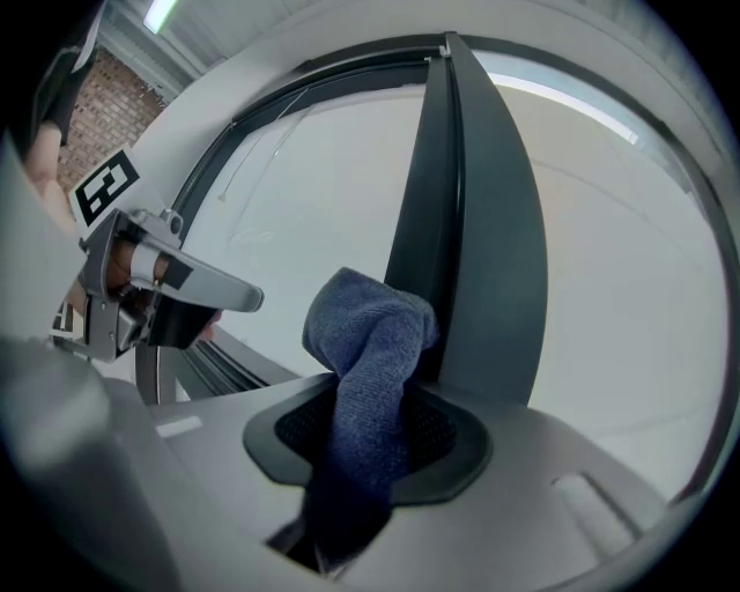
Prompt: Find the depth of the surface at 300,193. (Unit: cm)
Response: 28.7 cm

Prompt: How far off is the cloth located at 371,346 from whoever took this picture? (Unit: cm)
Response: 9.2 cm

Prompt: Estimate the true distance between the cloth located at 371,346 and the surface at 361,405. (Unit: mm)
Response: 30 mm

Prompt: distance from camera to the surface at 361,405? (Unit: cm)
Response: 7.6 cm

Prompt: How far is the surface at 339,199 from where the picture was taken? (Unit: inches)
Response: 10.1 in

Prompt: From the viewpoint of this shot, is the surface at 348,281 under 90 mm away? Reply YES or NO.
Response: NO

